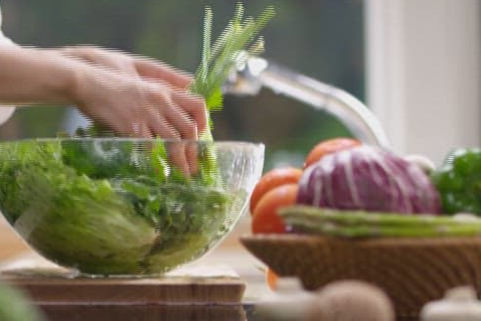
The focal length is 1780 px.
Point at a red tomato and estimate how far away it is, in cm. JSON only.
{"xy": [329, 149], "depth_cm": 200.1}
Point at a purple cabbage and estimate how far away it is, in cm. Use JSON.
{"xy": [368, 183], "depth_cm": 165.9}
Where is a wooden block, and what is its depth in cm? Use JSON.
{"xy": [123, 288], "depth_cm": 185.9}
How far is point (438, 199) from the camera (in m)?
1.692
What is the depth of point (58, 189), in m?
1.903
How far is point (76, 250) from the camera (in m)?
1.932
